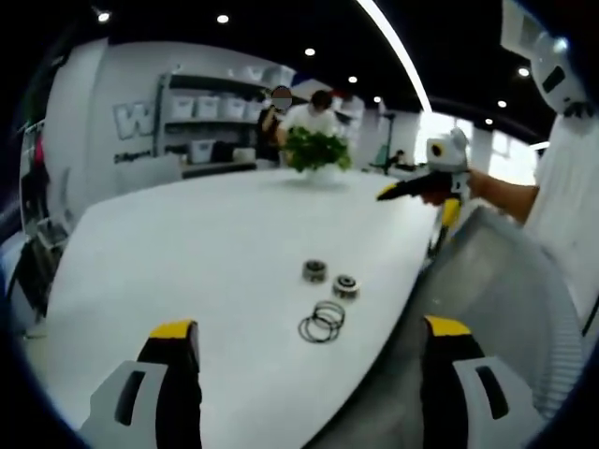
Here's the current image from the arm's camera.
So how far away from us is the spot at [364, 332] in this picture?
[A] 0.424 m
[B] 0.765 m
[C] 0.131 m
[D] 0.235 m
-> D
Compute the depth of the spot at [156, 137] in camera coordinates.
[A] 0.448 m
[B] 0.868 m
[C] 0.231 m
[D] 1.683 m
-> D
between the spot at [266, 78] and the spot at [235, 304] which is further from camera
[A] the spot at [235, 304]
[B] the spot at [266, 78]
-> B
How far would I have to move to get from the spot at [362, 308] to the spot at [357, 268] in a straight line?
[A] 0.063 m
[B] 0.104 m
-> B
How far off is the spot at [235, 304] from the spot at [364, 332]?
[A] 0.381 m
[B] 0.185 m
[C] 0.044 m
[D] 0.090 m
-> B
